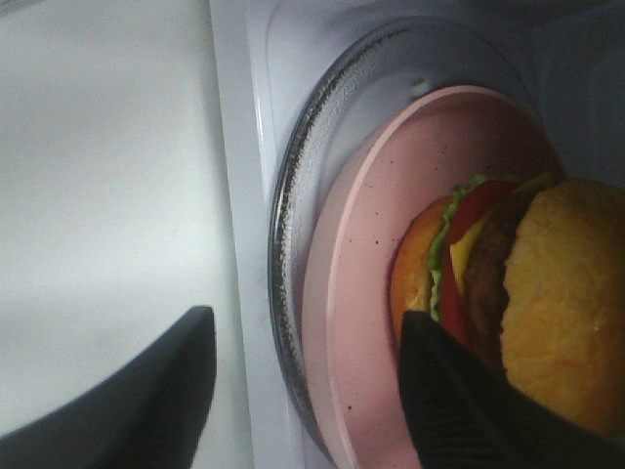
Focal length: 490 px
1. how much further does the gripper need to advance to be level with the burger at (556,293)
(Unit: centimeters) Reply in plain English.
Estimated 3.4 centimetres.
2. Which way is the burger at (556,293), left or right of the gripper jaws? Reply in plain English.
Pretty sure it's right.
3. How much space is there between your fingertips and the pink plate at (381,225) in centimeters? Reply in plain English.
Estimated at 9.8 centimetres.
